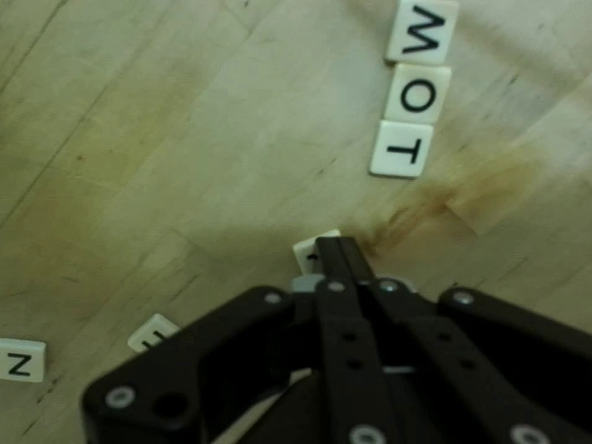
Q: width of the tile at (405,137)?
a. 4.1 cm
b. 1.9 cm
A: b
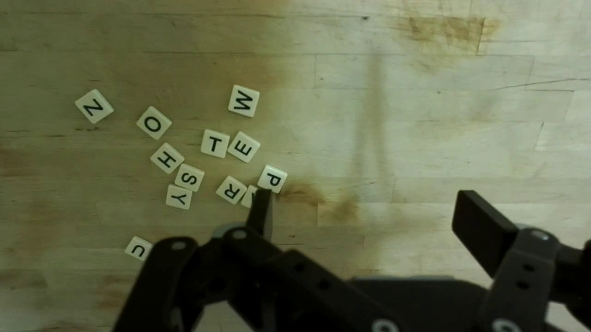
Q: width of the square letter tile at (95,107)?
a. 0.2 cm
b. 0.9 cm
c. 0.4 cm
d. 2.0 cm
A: d
